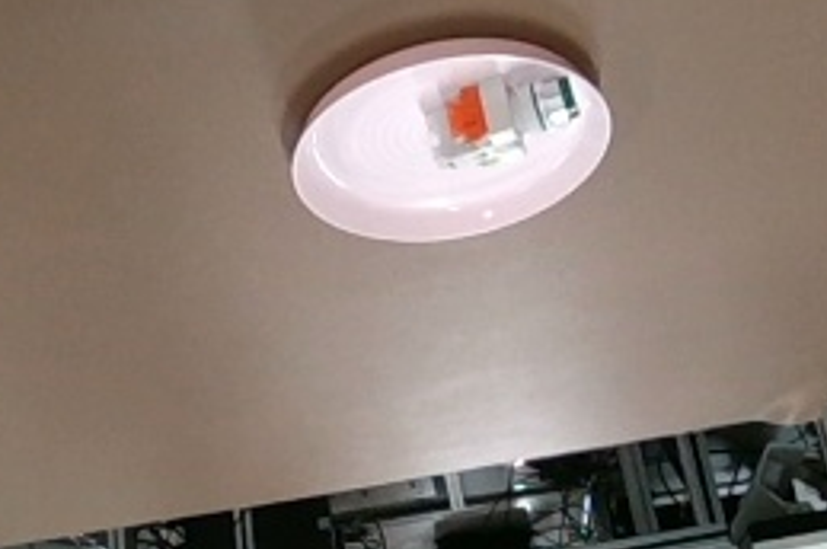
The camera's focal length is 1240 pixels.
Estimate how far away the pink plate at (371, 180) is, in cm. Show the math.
Physical size ≈ 17.7 cm
Edges: (295, 162), (608, 117)
Size in the image = √((608 − 295)² + (162 − 117)²) = 316 px
Depth = focal length × physical size / size in the image = 1240 × 17.7 / 316 = 69.5 cm
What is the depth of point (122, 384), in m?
0.95
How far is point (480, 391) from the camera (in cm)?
107.0
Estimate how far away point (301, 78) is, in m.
0.64
